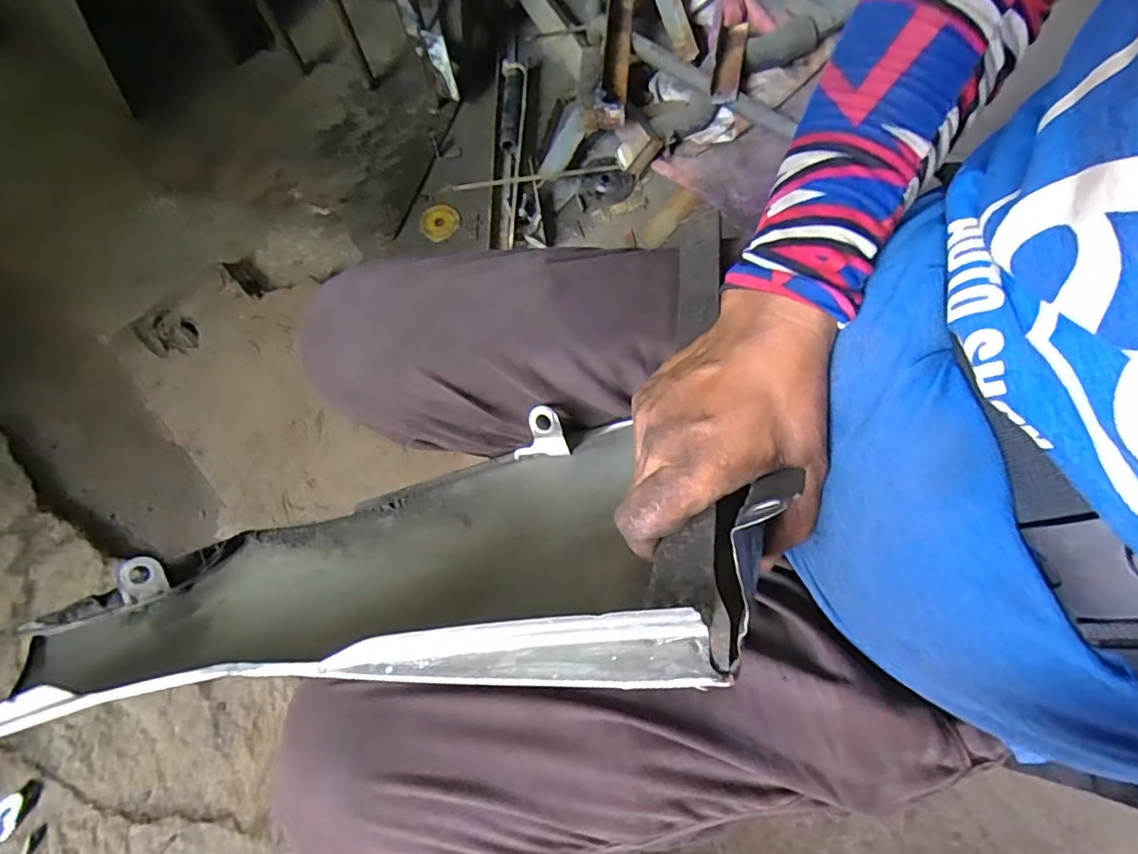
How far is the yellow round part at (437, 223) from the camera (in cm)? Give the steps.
Edges: (419, 223), (460, 223)
True size ≈ 6.6 cm
Size in the image = 460 - 419 = 41 px
Focal length ≈ 560 px
Distance = focal length × true size / size in the image = 560 × 6.6 / 41 = 90.1 cm
